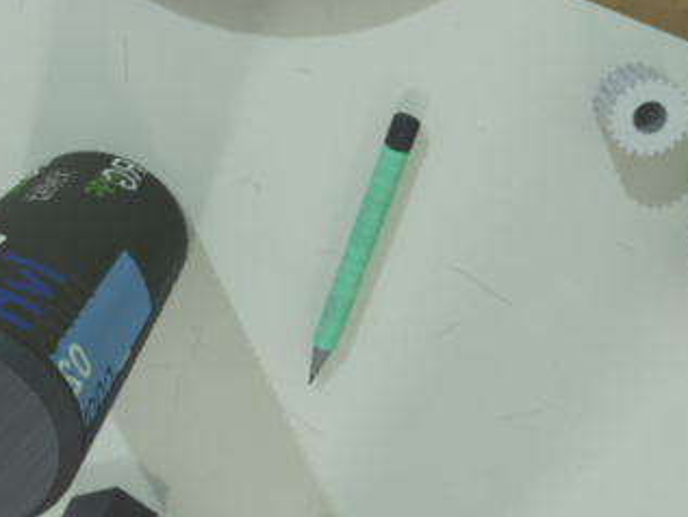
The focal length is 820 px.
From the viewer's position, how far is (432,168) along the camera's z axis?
0.957ft

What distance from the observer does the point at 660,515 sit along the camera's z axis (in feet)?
1.16

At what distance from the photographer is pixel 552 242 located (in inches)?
11.88

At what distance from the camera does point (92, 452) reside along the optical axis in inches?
14.01

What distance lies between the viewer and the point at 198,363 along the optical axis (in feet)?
1.09

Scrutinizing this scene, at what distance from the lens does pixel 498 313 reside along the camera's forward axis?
0.32 metres

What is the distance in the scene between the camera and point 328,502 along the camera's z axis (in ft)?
1.18

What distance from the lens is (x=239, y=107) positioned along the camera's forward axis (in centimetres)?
28.6
